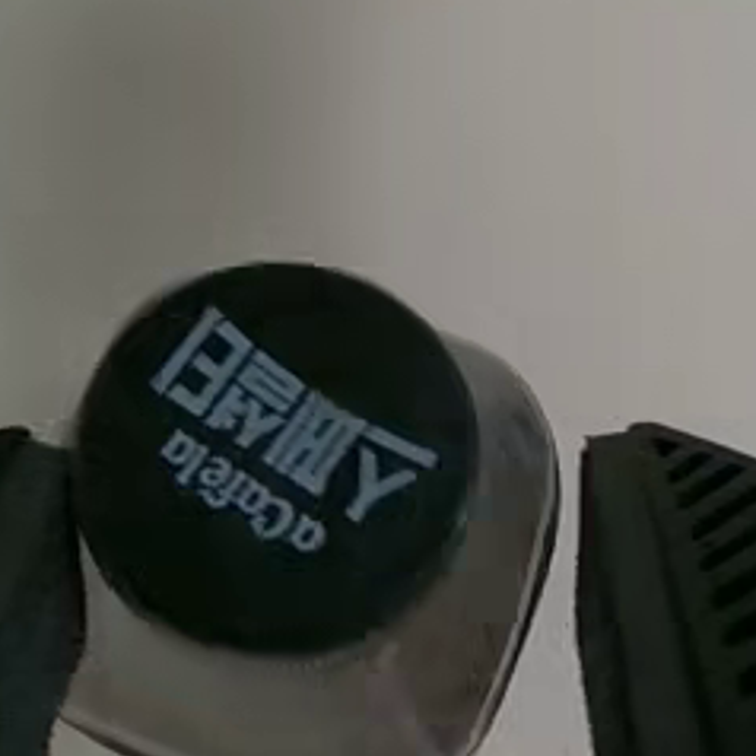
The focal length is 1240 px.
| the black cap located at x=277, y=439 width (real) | 1.5in |
